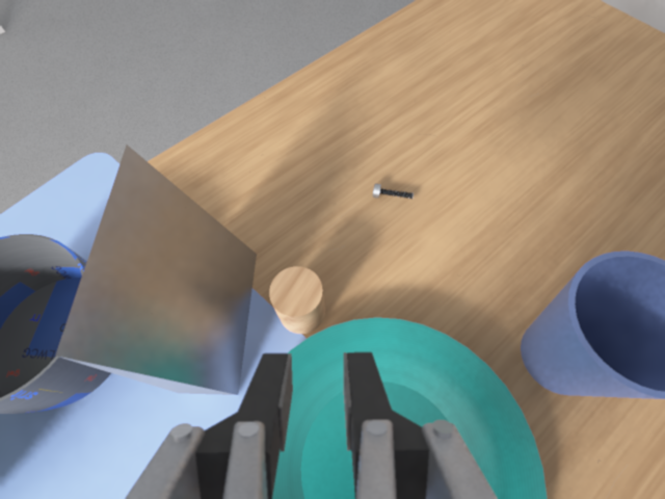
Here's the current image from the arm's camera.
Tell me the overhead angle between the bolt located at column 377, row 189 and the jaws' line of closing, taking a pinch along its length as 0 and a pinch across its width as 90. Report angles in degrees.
12
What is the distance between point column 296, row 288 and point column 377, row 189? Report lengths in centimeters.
11.4
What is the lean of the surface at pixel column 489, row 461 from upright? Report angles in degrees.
64
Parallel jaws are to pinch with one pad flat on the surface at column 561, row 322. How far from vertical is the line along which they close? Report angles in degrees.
83
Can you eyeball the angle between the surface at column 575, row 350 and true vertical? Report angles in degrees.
7
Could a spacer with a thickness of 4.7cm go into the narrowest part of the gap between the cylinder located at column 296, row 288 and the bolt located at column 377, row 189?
yep
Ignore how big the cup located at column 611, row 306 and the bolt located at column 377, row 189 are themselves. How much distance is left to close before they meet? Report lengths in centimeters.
12.2
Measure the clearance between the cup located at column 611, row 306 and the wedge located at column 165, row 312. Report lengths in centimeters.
18.4
